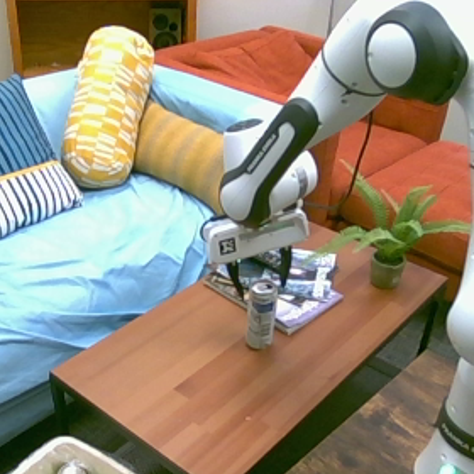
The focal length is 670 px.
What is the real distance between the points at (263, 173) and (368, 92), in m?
0.194
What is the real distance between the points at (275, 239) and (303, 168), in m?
0.201
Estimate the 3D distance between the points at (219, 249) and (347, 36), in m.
0.489
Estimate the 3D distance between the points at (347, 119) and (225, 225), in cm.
36.2
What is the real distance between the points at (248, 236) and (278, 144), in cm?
30.5
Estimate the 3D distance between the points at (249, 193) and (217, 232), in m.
0.198
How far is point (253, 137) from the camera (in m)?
1.126
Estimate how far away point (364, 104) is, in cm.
90.5
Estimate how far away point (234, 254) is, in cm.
126.3
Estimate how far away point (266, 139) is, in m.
0.978
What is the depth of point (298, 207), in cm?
123.0
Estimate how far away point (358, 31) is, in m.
0.833
